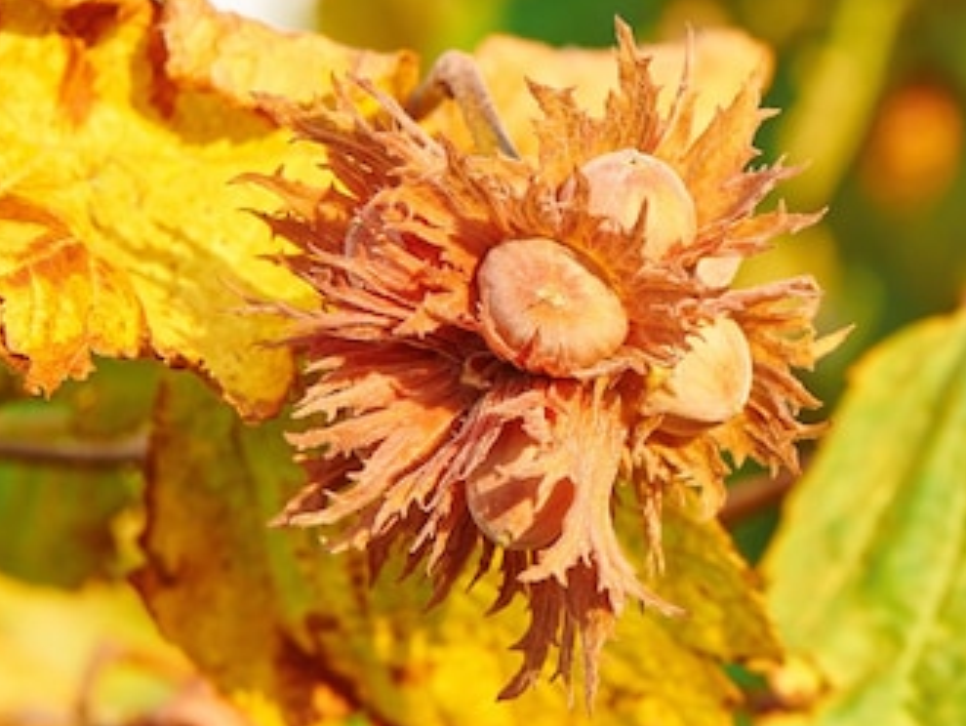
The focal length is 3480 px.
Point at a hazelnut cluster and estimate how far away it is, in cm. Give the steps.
Position in the image: (540, 341)
Endpoints: (411, 563), (686, 89)
Span in the image = sqrt((686 - 411)^2 + (563 - 89)^2) = 548 px
Actual span: about 5.5 cm
Distance = focal length * actual span / span in the image = 3480 * 5.5 / 548 = 34.9 cm
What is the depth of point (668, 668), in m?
0.416
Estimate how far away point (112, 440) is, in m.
0.482
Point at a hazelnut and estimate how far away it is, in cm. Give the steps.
Position in the image: (545, 308)
Endpoints: (481, 262), (613, 352)
Span in the image = sqrt((613 - 481)^2 + (352 - 262)^2) = 160 px
Actual span: about 1.6 cm
Distance = focal length * actual span / span in the image = 3480 * 1.6 / 160 = 34.8 cm
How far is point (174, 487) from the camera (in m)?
0.424
